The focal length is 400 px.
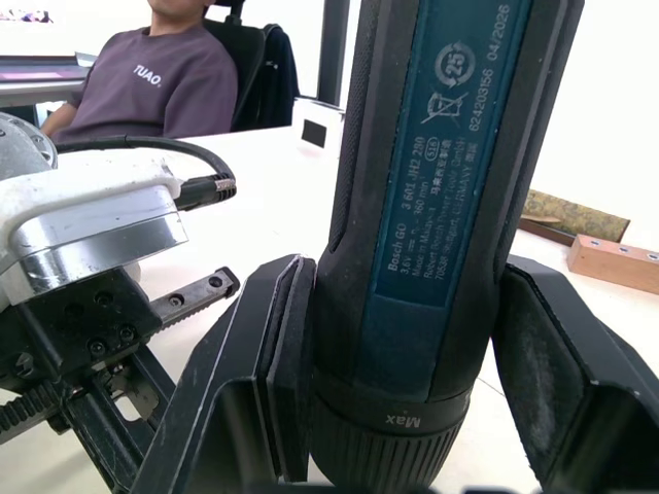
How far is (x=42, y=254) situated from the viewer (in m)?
0.082

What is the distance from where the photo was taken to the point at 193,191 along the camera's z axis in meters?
0.121

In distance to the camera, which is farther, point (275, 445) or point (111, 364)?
point (111, 364)

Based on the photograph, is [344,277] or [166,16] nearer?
[344,277]

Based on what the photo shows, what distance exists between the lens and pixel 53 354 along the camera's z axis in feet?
0.377

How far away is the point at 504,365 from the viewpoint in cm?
8.0

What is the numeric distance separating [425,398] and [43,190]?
9.0 cm

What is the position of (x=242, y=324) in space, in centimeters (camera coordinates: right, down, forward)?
(-1.4, 1.3, 6.5)

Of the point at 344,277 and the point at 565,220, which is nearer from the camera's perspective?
the point at 344,277

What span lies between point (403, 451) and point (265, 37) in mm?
993

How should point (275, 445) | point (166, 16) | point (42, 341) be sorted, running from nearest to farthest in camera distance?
point (275, 445) → point (42, 341) → point (166, 16)

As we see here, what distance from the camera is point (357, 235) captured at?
0.233ft

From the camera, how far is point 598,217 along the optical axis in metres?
0.443

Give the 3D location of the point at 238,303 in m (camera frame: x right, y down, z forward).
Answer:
(-0.016, 0.010, 0.070)

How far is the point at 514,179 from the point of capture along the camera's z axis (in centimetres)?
6.6

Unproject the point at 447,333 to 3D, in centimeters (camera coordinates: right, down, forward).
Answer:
(2.2, 1.7, 7.5)

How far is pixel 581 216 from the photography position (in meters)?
0.451

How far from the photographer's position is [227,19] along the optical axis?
955mm

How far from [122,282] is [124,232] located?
4.4cm

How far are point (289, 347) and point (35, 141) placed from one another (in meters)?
0.146

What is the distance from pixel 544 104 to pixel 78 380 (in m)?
0.140

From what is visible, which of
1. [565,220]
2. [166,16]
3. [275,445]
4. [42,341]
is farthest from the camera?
[166,16]

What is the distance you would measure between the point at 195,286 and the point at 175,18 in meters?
0.917
